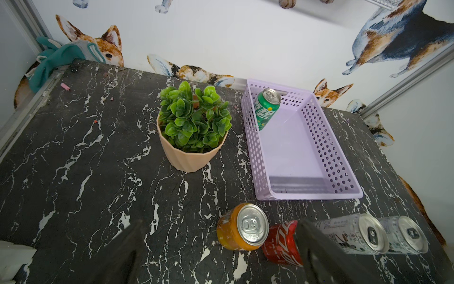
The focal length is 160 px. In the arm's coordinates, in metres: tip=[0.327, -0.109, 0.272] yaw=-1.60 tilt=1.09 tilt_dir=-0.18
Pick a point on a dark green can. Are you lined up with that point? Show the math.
Dark green can: pixel (267, 103)
Where the gripper would land if it went straight down: (184, 246)
Offset right in the image: about 0.166 m
Offset up in the image: about 0.294 m
Image right, in the arm's axes = (cos(yaw), sin(yaw)) = (cos(-1.60), sin(-1.60)) = (-0.029, -1.000)
Image up, in the arm's axes = (-sin(yaw), cos(yaw)) = (1.000, -0.029)
Move = offset right * image right + offset up * image up = 0.166 * (-0.029, -1.000) + 0.294 * (1.000, -0.029) = (0.289, -0.175) m
Goal = tip + move = (0.327, -0.109) + (0.289, -0.175) = (0.616, -0.284) m
Length of the move = sqrt(0.289^2 + (-0.175)^2) = 0.338 m
Lined up (within 0.02 m)? 0.338 >= 0.02, so no
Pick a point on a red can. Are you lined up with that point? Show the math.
Red can: pixel (279, 247)
Where the gripper would land if it went straight down: (184, 246)
Offset right in the image: about 0.159 m
Offset up in the image: about -0.003 m
Image right, in the arm's axes = (cos(yaw), sin(yaw)) = (cos(-1.60), sin(-1.60)) = (-0.029, -1.000)
Image up, in the arm's axes = (-sin(yaw), cos(yaw)) = (1.000, -0.029)
Move = offset right * image right + offset up * image up = 0.159 * (-0.029, -1.000) + (-0.003) * (1.000, -0.029) = (-0.008, -0.159) m
Goal = tip + move = (0.327, -0.109) + (-0.008, -0.159) = (0.319, -0.268) m
Length of the move = sqrt((-0.008)^2 + (-0.159)^2) = 0.159 m
Lined up (within 0.02 m)? 0.159 >= 0.02, so no
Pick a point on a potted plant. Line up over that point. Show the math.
Potted plant: pixel (194, 116)
Where the gripper would land if it went straight down: (184, 246)
Offset right in the image: about -0.017 m (measured in the arm's xy plane; from this camera angle, the point appears right of the landing spot)
Offset up in the image: about 0.172 m
Image right, in the arm's axes = (cos(yaw), sin(yaw)) = (cos(-1.60), sin(-1.60)) = (-0.029, -1.000)
Image up, in the arm's axes = (-sin(yaw), cos(yaw)) = (1.000, -0.029)
Move = offset right * image right + offset up * image up = -0.017 * (-0.029, -1.000) + 0.172 * (1.000, -0.029) = (0.172, 0.012) m
Goal = tip + move = (0.327, -0.109) + (0.172, 0.012) = (0.499, -0.097) m
Length of the move = sqrt(0.172^2 + 0.012^2) = 0.172 m
Already lined up (within 0.02 m)? 0.172 >= 0.02, so no
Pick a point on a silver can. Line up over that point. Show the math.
Silver can: pixel (407, 240)
Where the gripper would land if it went straight down: (184, 246)
Offset right in the image: about 0.361 m
Offset up in the image: about 0.007 m
Image right, in the arm's axes = (cos(yaw), sin(yaw)) = (cos(-1.60), sin(-1.60)) = (-0.029, -1.000)
Image up, in the arm's axes = (-sin(yaw), cos(yaw)) = (1.000, -0.029)
Move = offset right * image right + offset up * image up = 0.361 * (-0.029, -1.000) + 0.007 * (1.000, -0.029) = (-0.003, -0.361) m
Goal = tip + move = (0.327, -0.109) + (-0.003, -0.361) = (0.324, -0.470) m
Length of the move = sqrt((-0.003)^2 + (-0.361)^2) = 0.361 m
Already lined up (within 0.02 m)? 0.361 >= 0.02, so no
